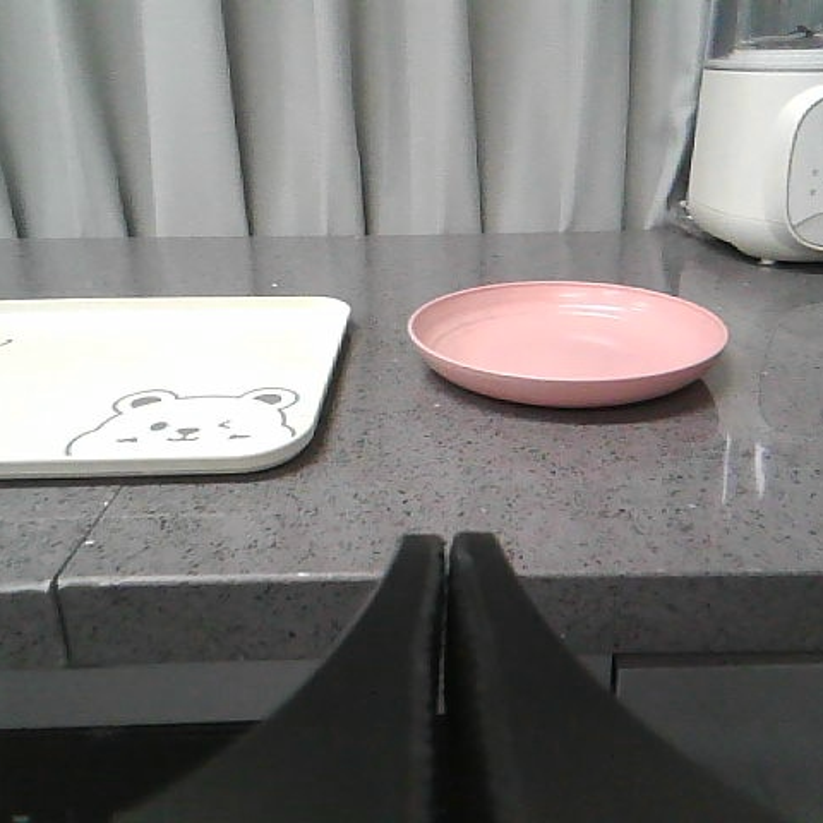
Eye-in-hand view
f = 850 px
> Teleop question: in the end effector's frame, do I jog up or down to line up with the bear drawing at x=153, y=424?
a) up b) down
b)
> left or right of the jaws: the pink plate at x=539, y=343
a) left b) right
b)
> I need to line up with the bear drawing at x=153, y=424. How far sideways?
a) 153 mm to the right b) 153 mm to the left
b)
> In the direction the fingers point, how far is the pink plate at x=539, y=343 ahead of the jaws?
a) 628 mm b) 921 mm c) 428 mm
c)
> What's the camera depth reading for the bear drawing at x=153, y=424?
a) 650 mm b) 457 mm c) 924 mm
b)
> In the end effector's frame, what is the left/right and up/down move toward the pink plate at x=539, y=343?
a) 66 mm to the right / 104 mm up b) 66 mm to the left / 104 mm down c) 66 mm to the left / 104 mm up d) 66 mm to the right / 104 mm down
d)
